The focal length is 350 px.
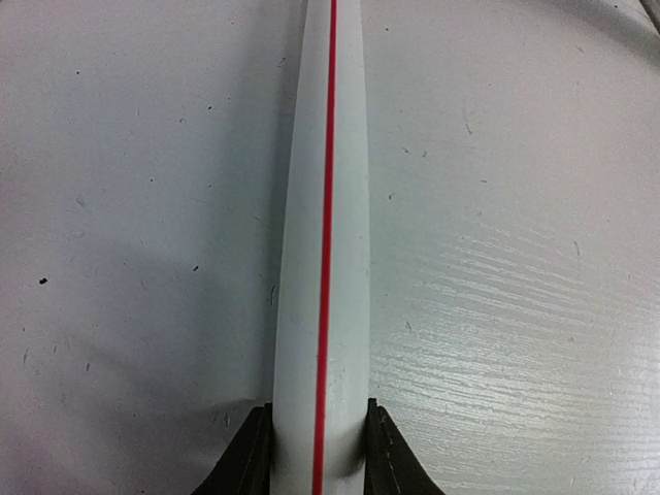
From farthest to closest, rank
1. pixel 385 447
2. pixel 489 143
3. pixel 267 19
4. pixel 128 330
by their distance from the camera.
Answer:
pixel 267 19 → pixel 489 143 → pixel 128 330 → pixel 385 447

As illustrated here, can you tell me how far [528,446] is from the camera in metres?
0.091

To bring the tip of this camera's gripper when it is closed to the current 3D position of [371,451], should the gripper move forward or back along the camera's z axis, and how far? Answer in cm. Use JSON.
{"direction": "back", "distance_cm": 1.9}

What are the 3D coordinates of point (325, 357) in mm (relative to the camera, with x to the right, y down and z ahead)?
(1, 33, 96)

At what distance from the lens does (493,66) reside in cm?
14.8

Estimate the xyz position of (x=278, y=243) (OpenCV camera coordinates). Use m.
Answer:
(-0.014, 0.001, 0.116)

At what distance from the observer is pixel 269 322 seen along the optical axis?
10.7 centimetres

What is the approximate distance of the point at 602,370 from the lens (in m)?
0.098

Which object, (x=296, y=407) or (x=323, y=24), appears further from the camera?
(x=323, y=24)

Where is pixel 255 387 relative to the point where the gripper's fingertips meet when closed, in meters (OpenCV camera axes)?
(-0.021, -0.007, 0.006)

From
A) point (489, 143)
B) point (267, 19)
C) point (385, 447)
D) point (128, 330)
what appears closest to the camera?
point (385, 447)

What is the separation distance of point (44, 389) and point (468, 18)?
0.899 ft

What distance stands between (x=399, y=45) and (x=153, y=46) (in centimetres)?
12.9

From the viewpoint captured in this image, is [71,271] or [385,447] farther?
[71,271]

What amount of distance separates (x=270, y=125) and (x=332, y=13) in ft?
0.253

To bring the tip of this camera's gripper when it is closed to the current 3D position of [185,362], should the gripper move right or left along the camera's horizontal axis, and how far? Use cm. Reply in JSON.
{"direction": "left", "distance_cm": 4.4}

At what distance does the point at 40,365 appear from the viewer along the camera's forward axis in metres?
0.099

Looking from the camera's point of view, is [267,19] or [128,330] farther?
[267,19]

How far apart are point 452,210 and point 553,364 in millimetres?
68

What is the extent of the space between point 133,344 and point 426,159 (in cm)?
12.5

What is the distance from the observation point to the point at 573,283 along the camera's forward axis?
0.110 meters

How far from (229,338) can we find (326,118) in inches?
3.37

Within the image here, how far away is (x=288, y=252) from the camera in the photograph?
0.112 meters

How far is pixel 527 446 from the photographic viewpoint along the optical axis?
0.091m

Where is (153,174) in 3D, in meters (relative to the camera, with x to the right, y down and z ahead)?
(-0.066, -0.026, 0.126)

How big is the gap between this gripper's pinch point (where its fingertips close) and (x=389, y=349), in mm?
30

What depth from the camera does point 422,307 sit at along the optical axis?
0.356 feet
